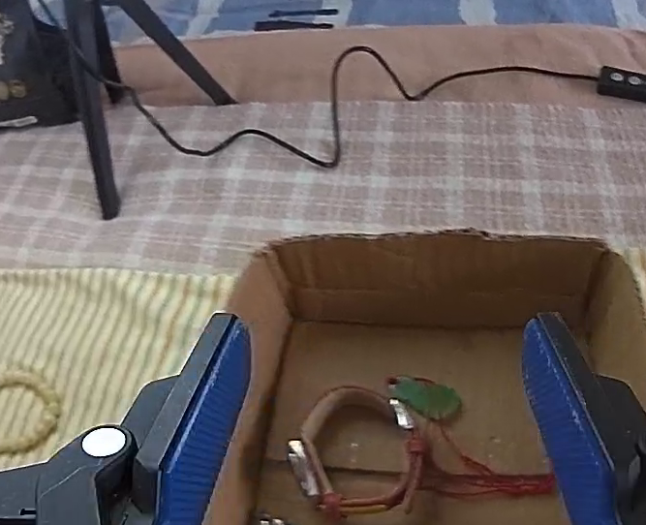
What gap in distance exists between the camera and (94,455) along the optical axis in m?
0.08

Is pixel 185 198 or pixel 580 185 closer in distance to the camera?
pixel 580 185

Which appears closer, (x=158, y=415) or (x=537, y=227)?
(x=158, y=415)

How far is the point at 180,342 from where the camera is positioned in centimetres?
31.3

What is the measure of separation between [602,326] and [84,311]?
11.04 inches

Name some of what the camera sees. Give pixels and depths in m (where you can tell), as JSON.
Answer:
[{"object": "cream bead bracelet", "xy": [15, 408]}, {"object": "open cardboard box", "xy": [263, 303], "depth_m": 0.272}, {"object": "brown strap watch", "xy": [360, 447], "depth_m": 0.258}, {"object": "green pendant", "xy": [428, 393], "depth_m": 0.263}, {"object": "tripod", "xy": [87, 71], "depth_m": 0.349}]

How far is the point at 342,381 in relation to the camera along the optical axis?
0.28 metres

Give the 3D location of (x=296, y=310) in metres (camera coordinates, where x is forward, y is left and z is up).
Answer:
(0.299, 0.013, -0.024)

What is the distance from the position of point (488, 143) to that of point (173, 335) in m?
0.23

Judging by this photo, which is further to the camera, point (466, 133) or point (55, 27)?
point (55, 27)

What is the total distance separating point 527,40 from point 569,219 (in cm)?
18.8

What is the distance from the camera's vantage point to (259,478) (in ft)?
0.84

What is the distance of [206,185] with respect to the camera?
38.7 cm

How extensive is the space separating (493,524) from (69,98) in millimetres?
438

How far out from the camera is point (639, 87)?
0.37 metres

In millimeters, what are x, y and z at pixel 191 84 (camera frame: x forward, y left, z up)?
(466, 110, 142)

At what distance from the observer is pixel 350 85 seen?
16.91 inches

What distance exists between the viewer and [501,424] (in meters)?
0.25
